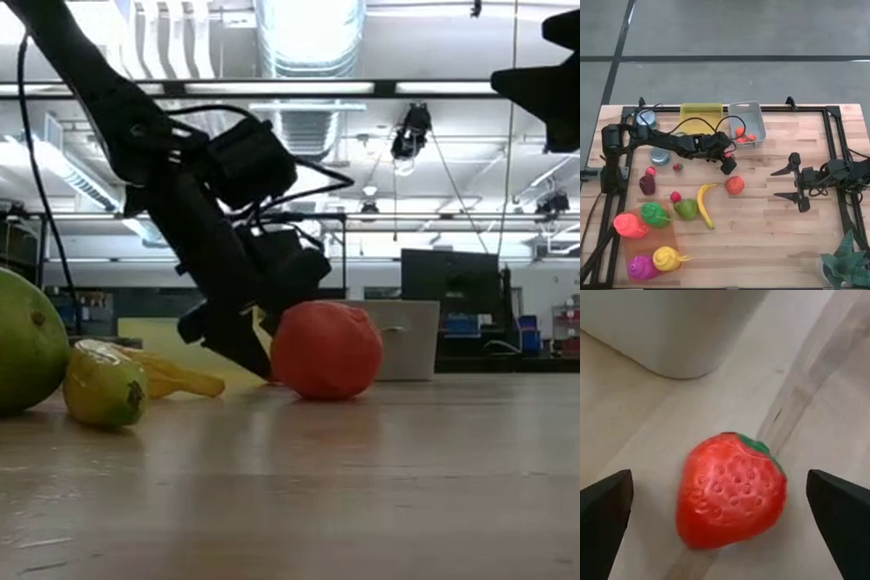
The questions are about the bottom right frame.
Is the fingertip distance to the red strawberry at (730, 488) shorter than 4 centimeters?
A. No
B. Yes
B
